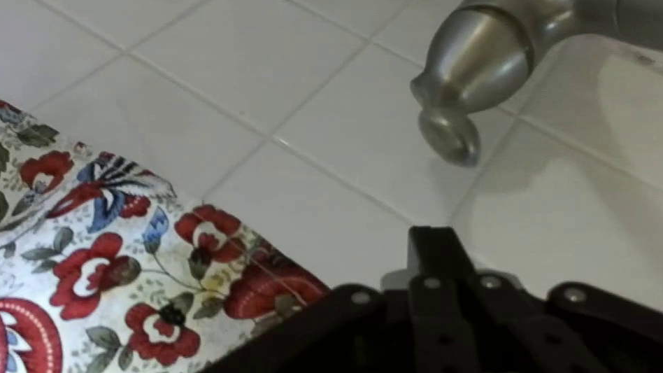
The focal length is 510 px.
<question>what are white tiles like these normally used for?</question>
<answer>they're used to cover walls, floors or counters so they're easy to clean.</answer>
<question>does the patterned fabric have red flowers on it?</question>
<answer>yes, it does</answer>
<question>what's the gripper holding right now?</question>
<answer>it doesn't look like it's holding anything.</answer>
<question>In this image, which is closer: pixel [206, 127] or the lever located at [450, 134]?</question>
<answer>the lever located at [450, 134]</answer>
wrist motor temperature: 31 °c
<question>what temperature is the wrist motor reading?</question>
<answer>the wrist motor is at 31 °c.</answer>
